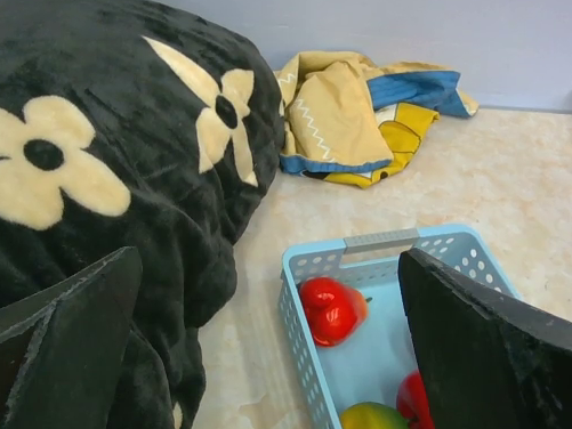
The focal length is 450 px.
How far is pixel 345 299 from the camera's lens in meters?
0.416

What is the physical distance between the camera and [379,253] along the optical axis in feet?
1.573

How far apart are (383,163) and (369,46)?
0.216 m

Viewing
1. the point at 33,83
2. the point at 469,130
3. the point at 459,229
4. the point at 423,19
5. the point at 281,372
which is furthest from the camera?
the point at 469,130

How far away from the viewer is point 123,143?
0.308 metres

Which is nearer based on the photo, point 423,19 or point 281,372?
point 281,372

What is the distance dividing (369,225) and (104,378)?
1.511 ft

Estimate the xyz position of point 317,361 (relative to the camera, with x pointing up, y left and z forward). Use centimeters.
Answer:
(-11.2, -2.4, 34.3)

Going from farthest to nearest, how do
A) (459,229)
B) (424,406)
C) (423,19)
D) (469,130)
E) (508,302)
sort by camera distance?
(469,130), (423,19), (459,229), (424,406), (508,302)

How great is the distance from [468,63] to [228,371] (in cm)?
62.9

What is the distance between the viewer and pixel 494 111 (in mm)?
768

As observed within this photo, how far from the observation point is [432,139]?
2.249 ft

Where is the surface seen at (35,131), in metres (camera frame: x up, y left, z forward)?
(0.052, 0.158, 0.271)

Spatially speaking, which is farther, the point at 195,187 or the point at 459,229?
the point at 459,229

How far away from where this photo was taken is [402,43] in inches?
27.46

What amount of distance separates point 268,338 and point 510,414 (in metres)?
0.367

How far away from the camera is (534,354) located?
2.97 inches

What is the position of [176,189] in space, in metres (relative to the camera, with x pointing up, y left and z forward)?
(0.019, 0.085, 0.340)

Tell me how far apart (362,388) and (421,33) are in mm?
536

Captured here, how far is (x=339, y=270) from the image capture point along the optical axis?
44.4 centimetres

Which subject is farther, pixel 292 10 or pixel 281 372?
pixel 292 10

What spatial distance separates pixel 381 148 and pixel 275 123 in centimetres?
15.9

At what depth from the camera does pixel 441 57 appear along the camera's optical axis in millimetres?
728
